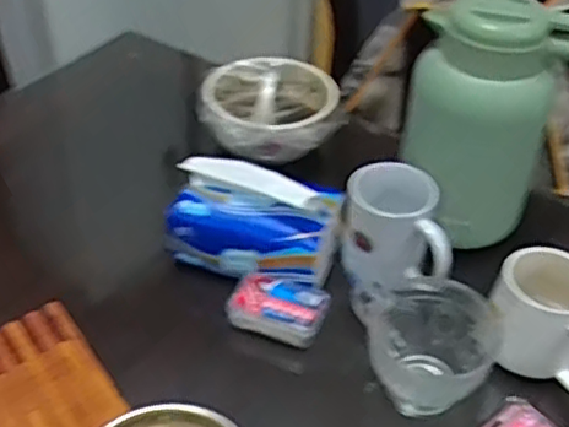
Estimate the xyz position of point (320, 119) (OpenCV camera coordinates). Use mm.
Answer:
(41, -107, 866)

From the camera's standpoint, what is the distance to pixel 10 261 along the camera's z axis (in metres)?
1.296

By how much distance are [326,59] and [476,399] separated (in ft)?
2.704

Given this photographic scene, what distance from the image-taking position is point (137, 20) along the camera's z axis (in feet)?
6.645

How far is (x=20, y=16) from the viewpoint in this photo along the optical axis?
1579mm

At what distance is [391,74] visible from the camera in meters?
1.254

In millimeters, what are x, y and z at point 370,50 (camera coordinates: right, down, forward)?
(141, -264, 1233)

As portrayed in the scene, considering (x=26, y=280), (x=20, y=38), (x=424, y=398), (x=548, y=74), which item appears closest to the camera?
(x=424, y=398)

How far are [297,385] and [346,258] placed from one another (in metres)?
0.135

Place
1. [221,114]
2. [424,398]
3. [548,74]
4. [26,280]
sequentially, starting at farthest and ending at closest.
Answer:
1. [26,280]
2. [221,114]
3. [548,74]
4. [424,398]

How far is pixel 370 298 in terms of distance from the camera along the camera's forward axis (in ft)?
2.228

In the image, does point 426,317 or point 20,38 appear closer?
point 426,317

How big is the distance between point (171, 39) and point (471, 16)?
4.640 ft

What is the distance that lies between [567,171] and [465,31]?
1.693 feet

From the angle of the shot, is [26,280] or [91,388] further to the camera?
[26,280]

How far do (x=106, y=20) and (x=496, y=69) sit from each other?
157.1cm

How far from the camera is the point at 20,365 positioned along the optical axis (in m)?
0.674

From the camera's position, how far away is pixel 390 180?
0.763 meters

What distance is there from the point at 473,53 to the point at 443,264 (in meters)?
0.200

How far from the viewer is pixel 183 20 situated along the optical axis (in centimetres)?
197.4

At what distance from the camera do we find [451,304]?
675mm

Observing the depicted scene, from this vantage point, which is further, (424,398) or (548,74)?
(548,74)

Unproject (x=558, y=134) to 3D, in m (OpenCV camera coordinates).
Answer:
(0.403, -0.116, 1.110)
